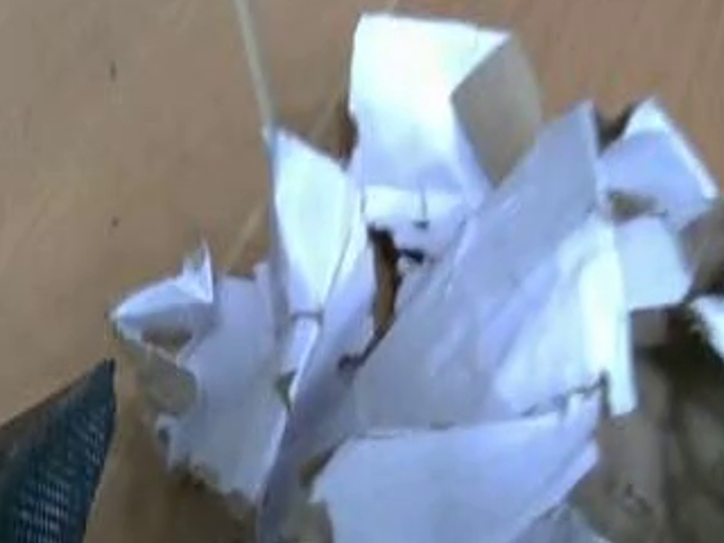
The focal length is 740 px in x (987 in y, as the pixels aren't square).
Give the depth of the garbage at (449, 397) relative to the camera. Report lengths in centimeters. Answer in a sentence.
In this image, the depth of the garbage at (449, 397) is roughly 12.6 cm.
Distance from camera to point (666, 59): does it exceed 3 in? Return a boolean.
True
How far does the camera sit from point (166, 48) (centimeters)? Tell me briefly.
The camera sees point (166, 48) at a depth of 20.3 cm.
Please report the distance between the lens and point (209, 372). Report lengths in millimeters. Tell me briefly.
Point (209, 372) is at a depth of 135 mm.
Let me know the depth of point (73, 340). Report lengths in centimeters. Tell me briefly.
The distance from the camera to point (73, 340) is 16.5 cm.
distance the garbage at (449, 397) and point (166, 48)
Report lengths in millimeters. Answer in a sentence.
Between the garbage at (449, 397) and point (166, 48), the distance is 120 mm.
